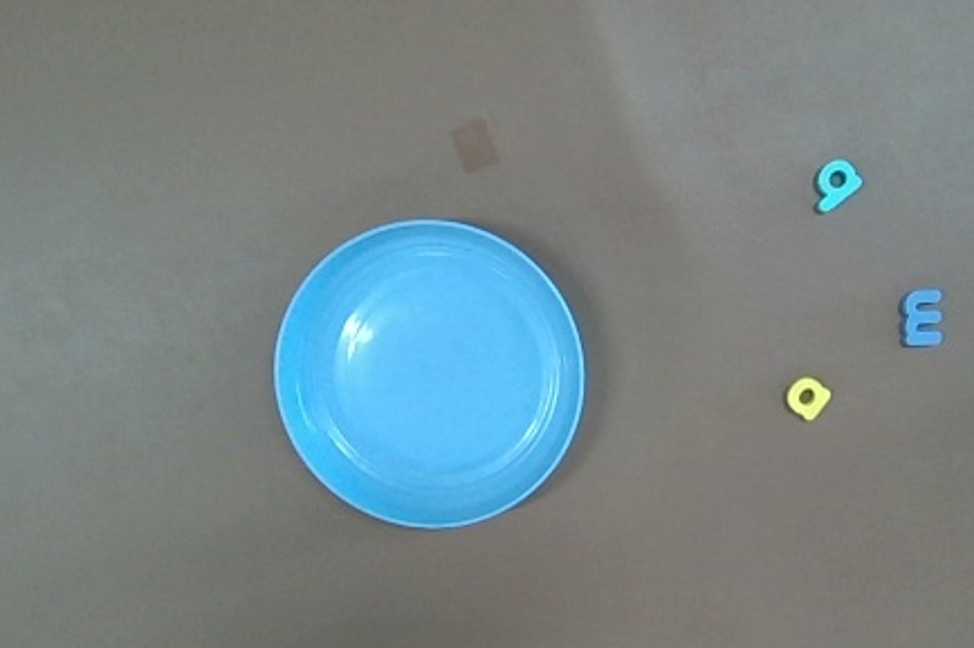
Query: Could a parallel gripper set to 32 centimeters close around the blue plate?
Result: yes
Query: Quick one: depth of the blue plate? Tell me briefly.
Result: About 57.4 centimeters from the camera.
